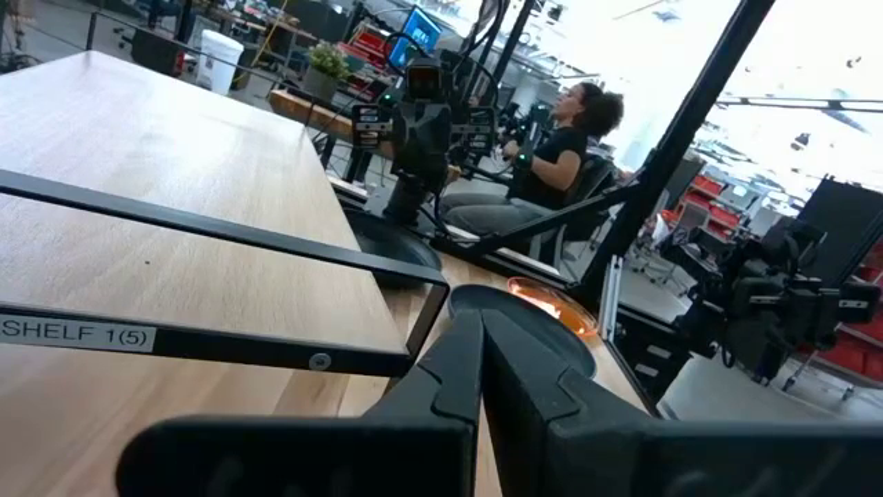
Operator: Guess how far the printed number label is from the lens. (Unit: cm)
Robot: 12.0 cm
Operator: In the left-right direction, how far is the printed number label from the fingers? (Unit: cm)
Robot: 12.4 cm left
